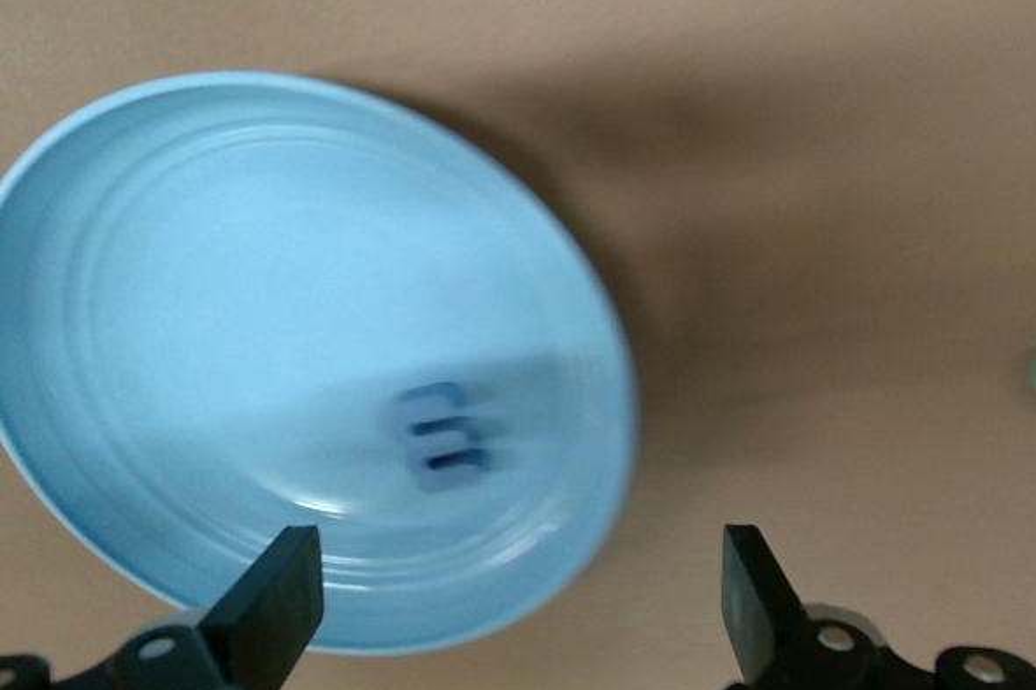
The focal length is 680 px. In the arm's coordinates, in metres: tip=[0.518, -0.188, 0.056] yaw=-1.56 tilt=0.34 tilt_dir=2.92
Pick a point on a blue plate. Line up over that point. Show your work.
Blue plate: pixel (290, 309)
Where the gripper would land: (547, 409)
Offset right in the picture ≈ -0.081 m
Offset up in the picture ≈ 0.032 m
Picture right, in the arm's axes = (cos(yaw), sin(yaw)) = (cos(-1.56), sin(-1.56)) = (0.011, -1.000)
Picture up, in the arm's axes = (-sin(yaw), cos(yaw)) = (1.000, 0.011)
Move = offset right · picture right + offset up · picture up = -0.081 · (0.011, -1.000) + 0.032 · (1.000, 0.011) = (0.031, 0.081) m
Target = tip + move = (0.518, -0.188) + (0.031, 0.081) = (0.549, -0.107) m
Length of the move = √(0.031² + 0.081²) = 0.087 m
Lined up to begin with (within 0.02 m)? 0.087 ≥ 0.02, so no
